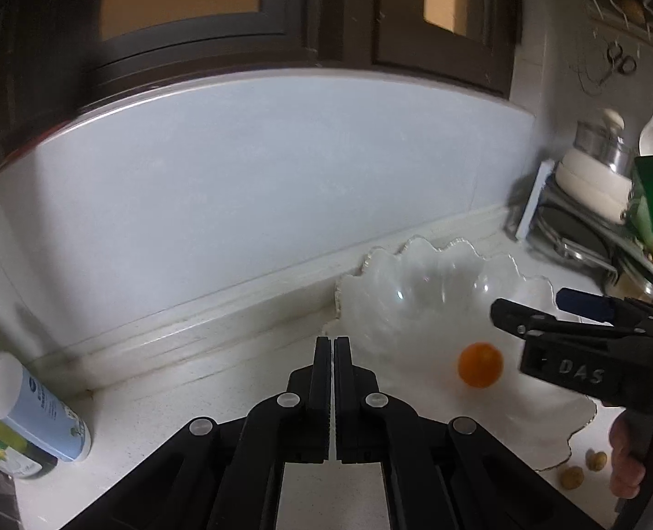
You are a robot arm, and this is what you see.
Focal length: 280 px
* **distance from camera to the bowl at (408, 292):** 0.31 m
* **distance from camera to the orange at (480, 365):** 0.22 m
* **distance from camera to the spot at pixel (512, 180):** 0.44 m
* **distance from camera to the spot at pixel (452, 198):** 0.37 m
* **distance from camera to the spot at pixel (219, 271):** 0.26 m
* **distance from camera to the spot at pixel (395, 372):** 0.26 m
